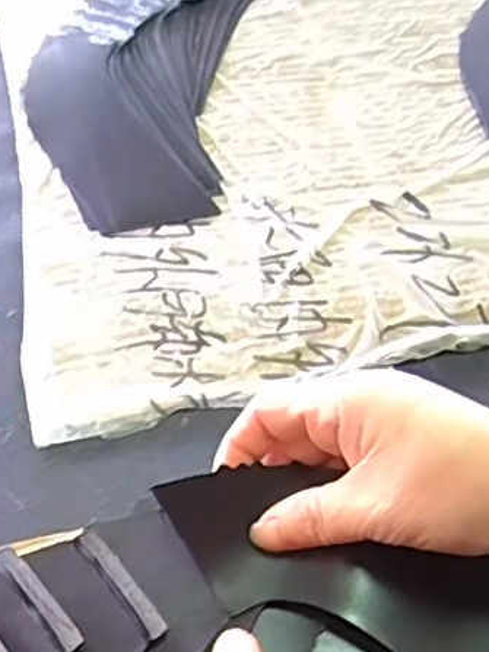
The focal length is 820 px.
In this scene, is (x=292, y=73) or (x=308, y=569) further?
(x=292, y=73)

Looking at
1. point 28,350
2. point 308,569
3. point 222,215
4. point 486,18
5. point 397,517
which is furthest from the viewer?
point 486,18

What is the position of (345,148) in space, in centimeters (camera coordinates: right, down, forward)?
(5.4, -9.5, 45.0)

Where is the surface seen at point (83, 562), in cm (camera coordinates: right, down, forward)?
(-5.6, 8.2, 28.4)

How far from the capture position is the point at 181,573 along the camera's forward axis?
0.922 ft

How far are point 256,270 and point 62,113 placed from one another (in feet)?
0.472

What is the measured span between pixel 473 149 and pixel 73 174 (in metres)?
0.215

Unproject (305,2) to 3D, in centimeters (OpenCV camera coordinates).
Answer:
(3.8, -19.7, 52.8)

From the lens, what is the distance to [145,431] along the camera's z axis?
0.338 m

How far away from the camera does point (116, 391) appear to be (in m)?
0.347

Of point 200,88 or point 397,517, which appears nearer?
point 397,517

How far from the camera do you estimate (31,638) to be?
10.21 inches

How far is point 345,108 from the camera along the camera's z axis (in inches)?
18.62

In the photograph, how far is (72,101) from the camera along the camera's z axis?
452mm

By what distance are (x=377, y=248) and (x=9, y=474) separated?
20.0 cm

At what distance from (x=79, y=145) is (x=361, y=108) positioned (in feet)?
0.518

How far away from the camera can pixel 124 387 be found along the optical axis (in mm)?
349

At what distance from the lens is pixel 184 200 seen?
1.374ft

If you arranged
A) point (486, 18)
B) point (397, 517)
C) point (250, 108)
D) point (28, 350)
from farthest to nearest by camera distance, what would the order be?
1. point (486, 18)
2. point (250, 108)
3. point (28, 350)
4. point (397, 517)

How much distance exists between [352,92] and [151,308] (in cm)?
19.4

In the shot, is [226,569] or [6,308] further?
[6,308]

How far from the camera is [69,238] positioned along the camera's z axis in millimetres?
405

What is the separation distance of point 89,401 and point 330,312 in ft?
0.378
